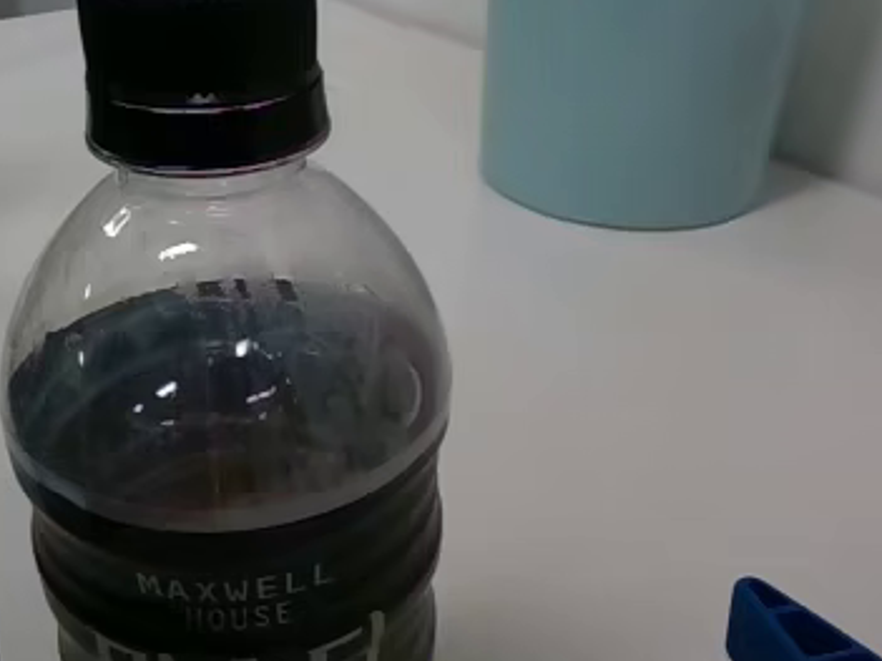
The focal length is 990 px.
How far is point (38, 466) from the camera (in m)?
0.135
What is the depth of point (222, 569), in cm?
13.2
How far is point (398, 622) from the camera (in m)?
0.157
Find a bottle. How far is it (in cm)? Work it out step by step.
Pixel: (229, 536)
Endpoints: (8, 453), (438, 453)
Apparent size = 438 - 8 = 430 px
True size ≈ 6.2 cm
Distance from the camera = focal length * true size / apparent size = 990 * 6.2 / 430 = 14.3 cm
